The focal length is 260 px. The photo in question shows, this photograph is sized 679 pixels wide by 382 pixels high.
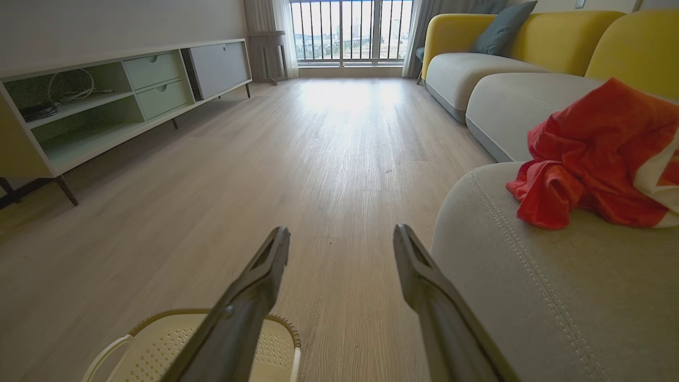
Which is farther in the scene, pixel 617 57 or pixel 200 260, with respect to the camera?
pixel 617 57

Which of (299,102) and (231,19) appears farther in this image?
(231,19)

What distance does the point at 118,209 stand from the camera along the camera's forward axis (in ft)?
3.396

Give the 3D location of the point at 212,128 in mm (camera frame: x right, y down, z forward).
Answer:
(-894, -444, 1855)

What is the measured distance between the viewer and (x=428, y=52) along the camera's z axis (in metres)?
2.541

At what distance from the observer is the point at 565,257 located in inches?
10.65

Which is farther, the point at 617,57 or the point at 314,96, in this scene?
the point at 314,96

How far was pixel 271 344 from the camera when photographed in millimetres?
421

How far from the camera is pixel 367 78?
334.1 cm

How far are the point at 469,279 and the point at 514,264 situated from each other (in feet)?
0.287

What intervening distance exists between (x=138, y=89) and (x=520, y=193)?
166.5 centimetres

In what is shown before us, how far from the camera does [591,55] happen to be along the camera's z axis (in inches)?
51.71

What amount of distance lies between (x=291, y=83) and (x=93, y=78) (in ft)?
7.368

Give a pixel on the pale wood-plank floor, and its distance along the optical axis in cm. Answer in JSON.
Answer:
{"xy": [344, 96], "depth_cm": 253.8}

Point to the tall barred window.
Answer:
[350, 31]

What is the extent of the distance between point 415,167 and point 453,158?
21.8 centimetres

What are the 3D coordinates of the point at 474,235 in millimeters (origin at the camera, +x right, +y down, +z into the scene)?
(202, 67, 390)

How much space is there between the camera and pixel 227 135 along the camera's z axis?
1707mm

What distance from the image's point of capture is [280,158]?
1372mm
